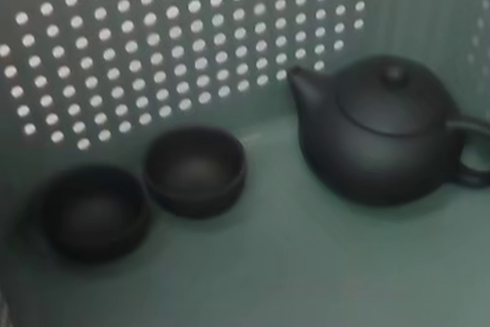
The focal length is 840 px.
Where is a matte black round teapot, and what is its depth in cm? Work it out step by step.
Position in the image: (385, 133)
Opposite edges: (301, 142), (474, 119)
Apparent size = sqrt((474 - 301)^2 + (142 - 119)^2) = 175 px
True size: about 8.4 cm
Depth = focal length * true size / apparent size = 840 * 8.4 / 175 = 40.3 cm
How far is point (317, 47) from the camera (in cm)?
41.3
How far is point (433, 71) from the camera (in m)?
0.438
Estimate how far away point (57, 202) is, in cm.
37.7
